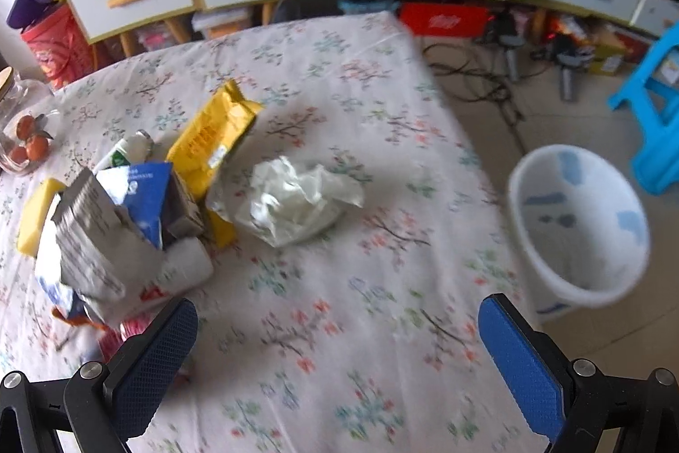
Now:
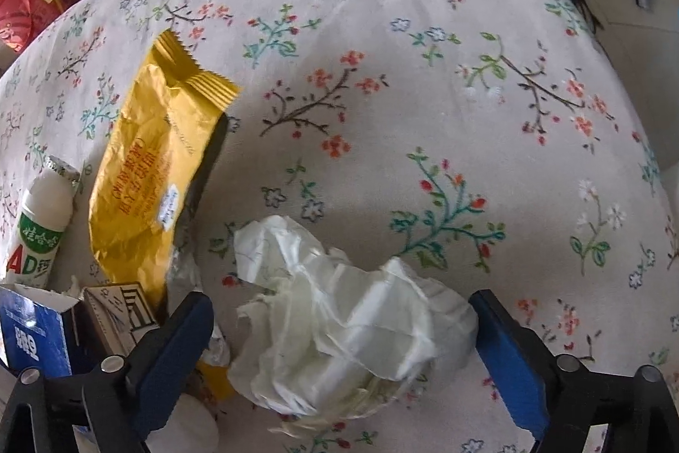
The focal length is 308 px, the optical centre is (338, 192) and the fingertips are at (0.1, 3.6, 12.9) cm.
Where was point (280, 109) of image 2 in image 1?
[275, 127]
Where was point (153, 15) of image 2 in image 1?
[208, 74]
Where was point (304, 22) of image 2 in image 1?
[292, 92]
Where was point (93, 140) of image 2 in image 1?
[164, 131]
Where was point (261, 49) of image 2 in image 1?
[269, 101]
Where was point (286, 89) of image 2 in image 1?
[279, 119]
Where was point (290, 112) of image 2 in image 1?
[279, 129]
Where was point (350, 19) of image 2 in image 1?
[313, 92]
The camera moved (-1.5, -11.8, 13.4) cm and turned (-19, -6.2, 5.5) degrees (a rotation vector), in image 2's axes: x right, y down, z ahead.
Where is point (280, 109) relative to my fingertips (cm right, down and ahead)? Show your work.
Same point in image 1: (275, 127)
Lens distortion: small
With the camera's turn undone = (275, 127) rotated by (19, 6.2, -5.5) degrees = (291, 16)
Disparity in y = 16 - 109 = -93 px
Pixels from centre = 16 - 192 = -176 px
Depth = (focal length * move down - pixels from centre * move ahead) / disparity = (308 * (-11.8) - (-176) * 13.4) / (-93) = (-3634.4 - (-2358.4)) / (-93) = -1276 / (-93) = 13.7 cm
Right of the camera: about -2.7 cm
Down from the camera: about -3.8 cm
Offset = (right, down, depth) - fingertips = (-2.7, -3.8, 13.7) - (0.1, 3.6, 12.9) = (-2.8, -7.4, 0.8) cm
Between the fingers? no
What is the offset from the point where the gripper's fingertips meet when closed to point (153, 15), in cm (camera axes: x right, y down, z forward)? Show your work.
Same point in image 1: (208, 74)
Lens distortion: too large to triangulate
Estimated depth: about 17.2 cm
Right of the camera: about -13.9 cm
Down from the camera: about -13.3 cm
Offset = (right, down, depth) - fingertips = (-13.9, -13.3, 17.2) - (0.1, 3.6, 12.9) = (-14.0, -16.9, 4.3) cm
Between the fingers? no
